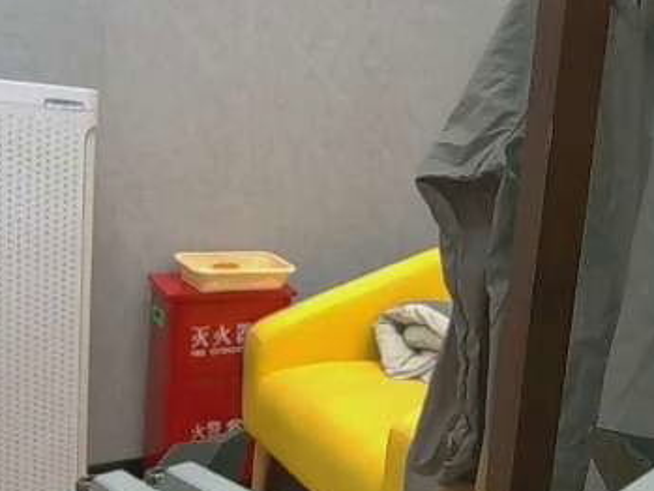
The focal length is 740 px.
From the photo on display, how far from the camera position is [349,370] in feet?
6.597

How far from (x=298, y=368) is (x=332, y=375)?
116 mm

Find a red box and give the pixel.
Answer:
(201, 358)

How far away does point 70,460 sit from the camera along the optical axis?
5.506 feet

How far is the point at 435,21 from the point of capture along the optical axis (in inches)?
90.08

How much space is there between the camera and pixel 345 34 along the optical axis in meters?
2.165

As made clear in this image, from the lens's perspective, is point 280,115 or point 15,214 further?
point 280,115

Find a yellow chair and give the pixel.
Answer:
[332,398]

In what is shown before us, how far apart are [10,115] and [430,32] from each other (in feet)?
4.227

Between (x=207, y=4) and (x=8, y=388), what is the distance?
1065 mm

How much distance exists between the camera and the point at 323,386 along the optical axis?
1873mm

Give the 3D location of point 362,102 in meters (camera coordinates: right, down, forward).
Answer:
(0.110, -0.426, 2.227)

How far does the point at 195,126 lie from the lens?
2.018 m

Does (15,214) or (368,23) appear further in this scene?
(368,23)

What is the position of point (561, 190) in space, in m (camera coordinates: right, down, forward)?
(0.097, -0.023, 0.301)

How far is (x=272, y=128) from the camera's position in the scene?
2.117 meters

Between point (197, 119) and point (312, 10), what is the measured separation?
45.0cm

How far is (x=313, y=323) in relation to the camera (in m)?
2.039

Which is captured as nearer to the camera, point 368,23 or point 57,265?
point 57,265
